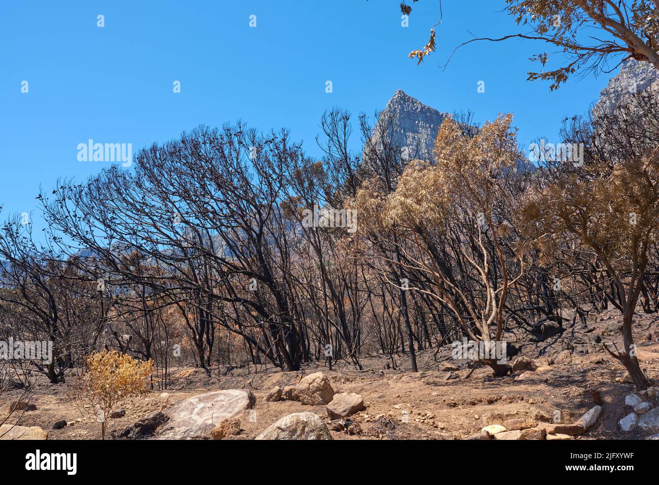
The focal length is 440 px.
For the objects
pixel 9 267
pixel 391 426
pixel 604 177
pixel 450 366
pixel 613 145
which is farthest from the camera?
pixel 9 267

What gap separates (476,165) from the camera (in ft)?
33.2

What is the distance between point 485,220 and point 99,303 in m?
15.0

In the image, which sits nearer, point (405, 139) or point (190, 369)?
point (190, 369)

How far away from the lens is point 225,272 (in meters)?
15.8

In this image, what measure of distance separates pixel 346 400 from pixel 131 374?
348 cm

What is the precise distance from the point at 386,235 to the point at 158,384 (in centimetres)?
979

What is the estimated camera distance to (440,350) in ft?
57.5

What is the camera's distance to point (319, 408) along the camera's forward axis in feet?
26.0

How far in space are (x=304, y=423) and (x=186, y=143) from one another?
13.4 metres

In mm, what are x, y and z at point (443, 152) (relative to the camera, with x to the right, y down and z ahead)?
(2668, -2106, 10367)

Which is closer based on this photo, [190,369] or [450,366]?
[450,366]

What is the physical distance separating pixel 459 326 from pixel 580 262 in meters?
4.43

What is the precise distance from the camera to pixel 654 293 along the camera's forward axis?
1493cm

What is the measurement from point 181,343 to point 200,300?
12.6 m

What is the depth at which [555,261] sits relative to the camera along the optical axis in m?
9.91

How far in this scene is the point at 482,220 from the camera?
48.0ft

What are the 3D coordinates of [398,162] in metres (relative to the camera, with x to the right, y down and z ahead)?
(2.92, -3.36, 18.77)

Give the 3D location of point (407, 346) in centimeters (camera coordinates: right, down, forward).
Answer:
(473, 628, 2684)

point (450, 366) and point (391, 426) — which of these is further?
point (450, 366)

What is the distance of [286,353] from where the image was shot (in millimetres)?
15859

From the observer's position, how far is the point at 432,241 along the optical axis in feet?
58.5

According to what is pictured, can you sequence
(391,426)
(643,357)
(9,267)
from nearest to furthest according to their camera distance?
(391,426), (643,357), (9,267)
